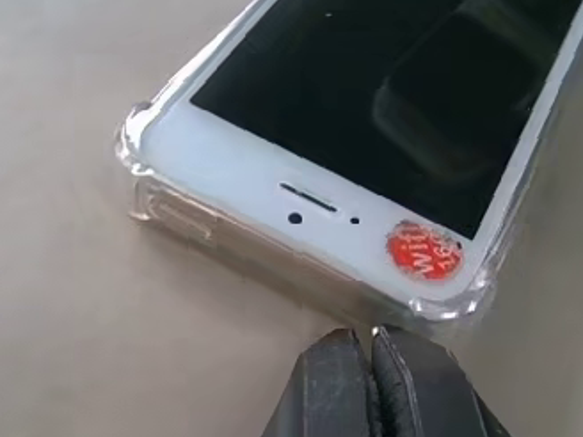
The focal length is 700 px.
Width of the small red sticker at x=423, y=251 please. 1.2 cm
What is the depth value of the small red sticker at x=423, y=251? 10.7 cm
